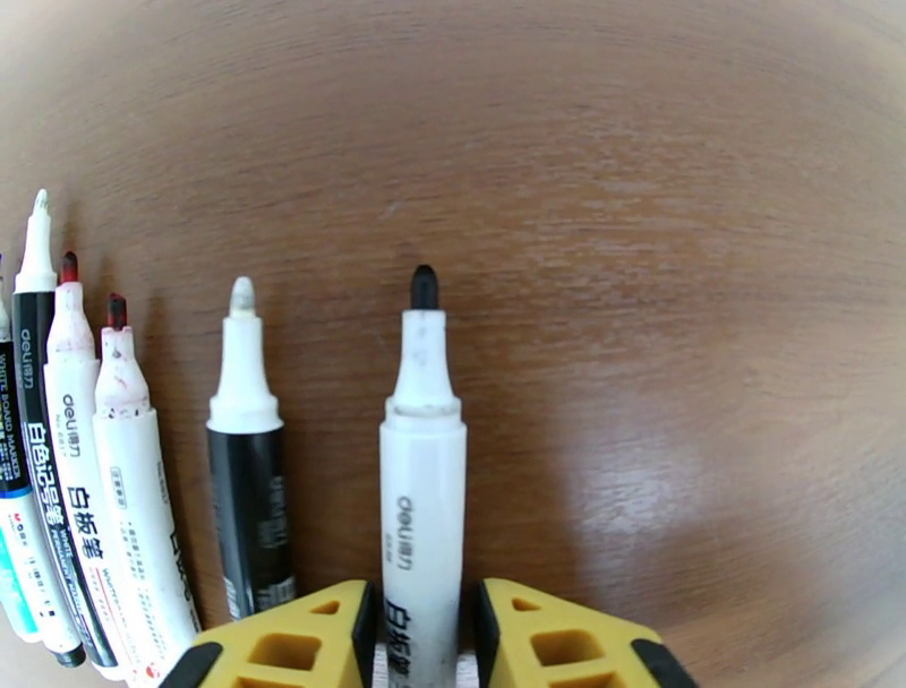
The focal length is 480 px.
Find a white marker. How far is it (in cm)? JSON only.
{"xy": [422, 431], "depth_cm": 7.4}
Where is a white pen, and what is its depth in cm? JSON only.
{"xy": [70, 369], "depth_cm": 8.0}
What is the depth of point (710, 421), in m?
0.09
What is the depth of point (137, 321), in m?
0.09
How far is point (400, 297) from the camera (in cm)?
8.7
